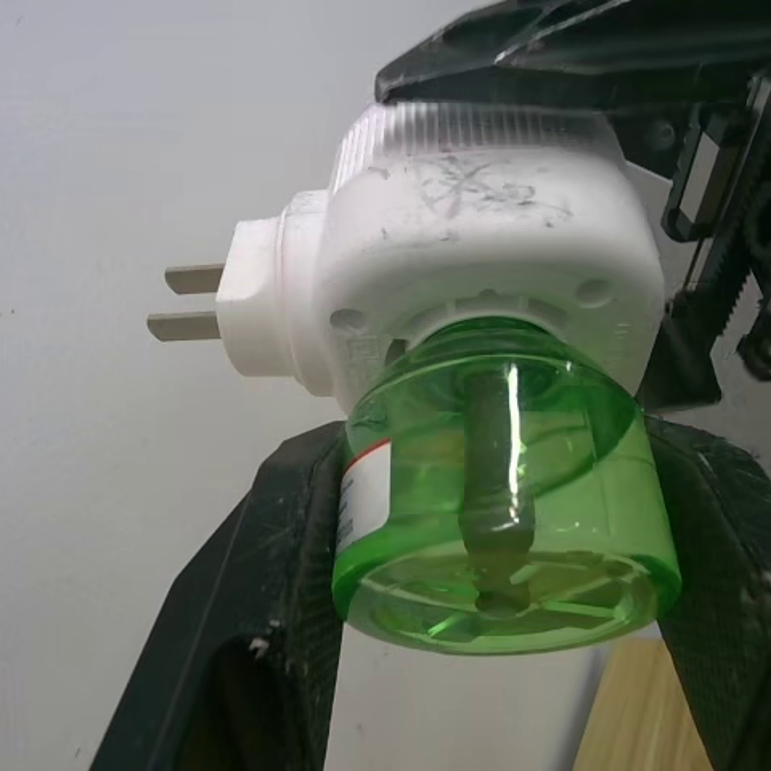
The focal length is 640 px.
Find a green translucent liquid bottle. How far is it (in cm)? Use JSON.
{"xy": [505, 529], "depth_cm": 6.3}
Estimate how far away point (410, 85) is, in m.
0.085
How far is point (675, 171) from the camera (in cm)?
13.6
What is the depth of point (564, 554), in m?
0.063
